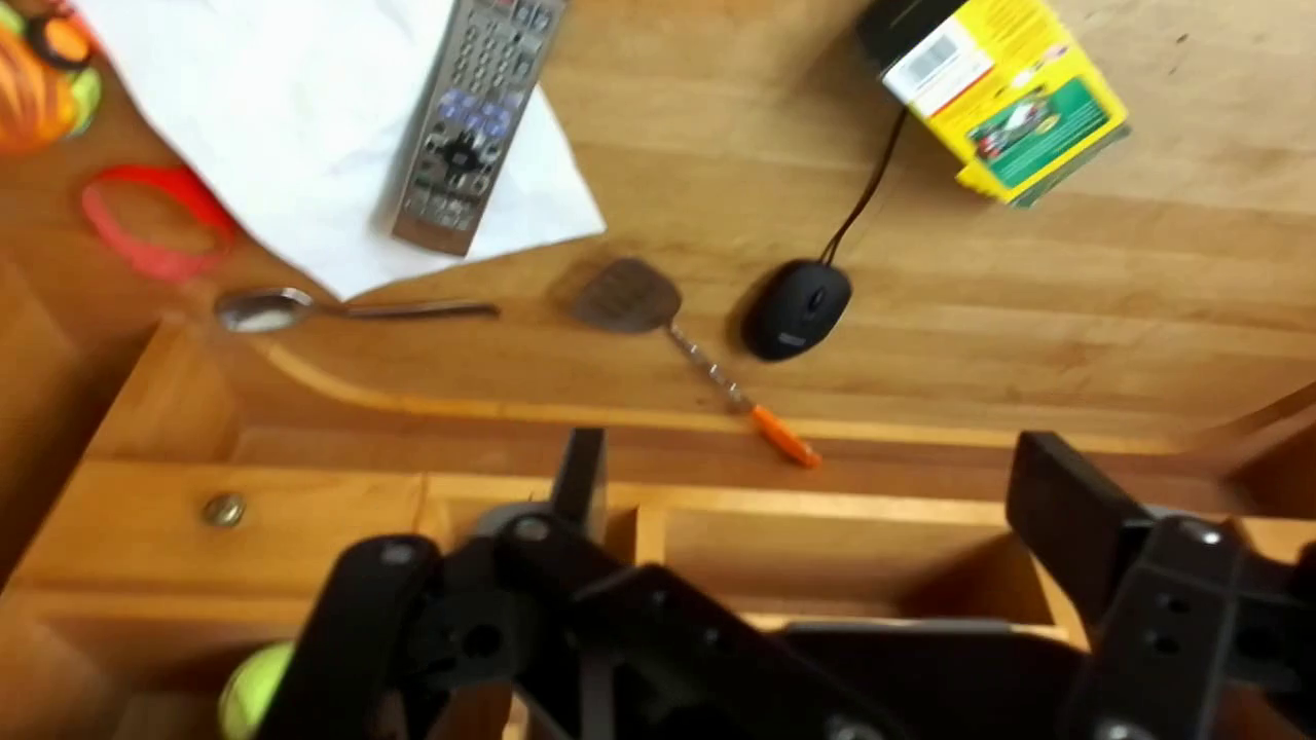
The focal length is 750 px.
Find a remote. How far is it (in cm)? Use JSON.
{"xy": [463, 154], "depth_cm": 43.2}
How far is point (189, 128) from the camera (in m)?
0.413
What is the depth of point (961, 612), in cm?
60.6
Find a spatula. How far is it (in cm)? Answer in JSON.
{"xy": [709, 366], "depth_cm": 62.0}
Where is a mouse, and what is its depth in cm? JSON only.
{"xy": [800, 309], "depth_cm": 54.7}
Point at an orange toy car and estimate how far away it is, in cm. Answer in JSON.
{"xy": [31, 98], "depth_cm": 38.1}
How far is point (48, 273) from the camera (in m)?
0.502
